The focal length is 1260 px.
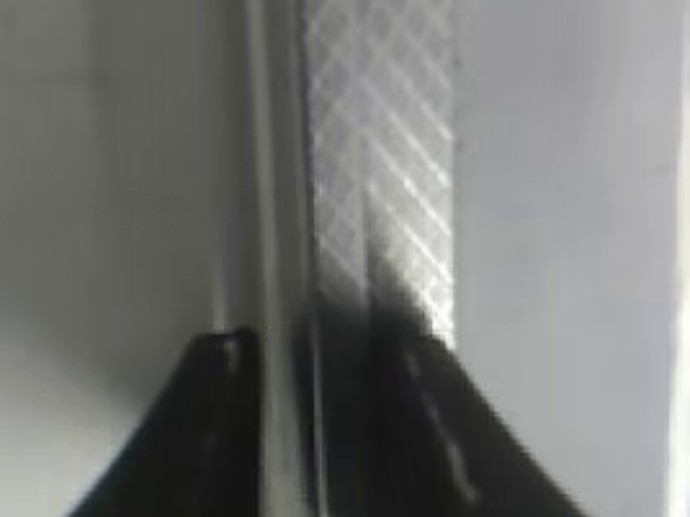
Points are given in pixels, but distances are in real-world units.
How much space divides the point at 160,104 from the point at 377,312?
0.085 ft

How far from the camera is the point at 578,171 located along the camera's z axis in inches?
4.90

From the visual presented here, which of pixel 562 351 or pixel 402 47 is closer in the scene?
pixel 402 47

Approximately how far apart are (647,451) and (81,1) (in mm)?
82

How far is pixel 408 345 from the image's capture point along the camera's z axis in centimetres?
11.4

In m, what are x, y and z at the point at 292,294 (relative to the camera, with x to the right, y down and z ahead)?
(-0.005, 0.003, 0.114)

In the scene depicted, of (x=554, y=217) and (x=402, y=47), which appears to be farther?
(x=554, y=217)

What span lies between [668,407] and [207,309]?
5.4 cm

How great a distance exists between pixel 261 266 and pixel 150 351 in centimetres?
1.4

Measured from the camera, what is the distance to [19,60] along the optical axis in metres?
0.10

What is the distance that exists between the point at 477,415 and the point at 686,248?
0.04 m

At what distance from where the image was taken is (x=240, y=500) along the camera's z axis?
0.10 metres

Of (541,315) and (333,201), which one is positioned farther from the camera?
(541,315)

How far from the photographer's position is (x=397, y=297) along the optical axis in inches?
4.36

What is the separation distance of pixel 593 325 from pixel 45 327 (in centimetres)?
5.5

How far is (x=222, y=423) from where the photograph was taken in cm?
9.9

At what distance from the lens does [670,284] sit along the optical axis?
13.5 cm

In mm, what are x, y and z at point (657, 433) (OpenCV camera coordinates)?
(34, 19, 144)

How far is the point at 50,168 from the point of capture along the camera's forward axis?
0.354 feet

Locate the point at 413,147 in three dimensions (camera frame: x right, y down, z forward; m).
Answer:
(0.006, -0.009, 0.107)

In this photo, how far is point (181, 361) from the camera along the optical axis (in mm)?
111
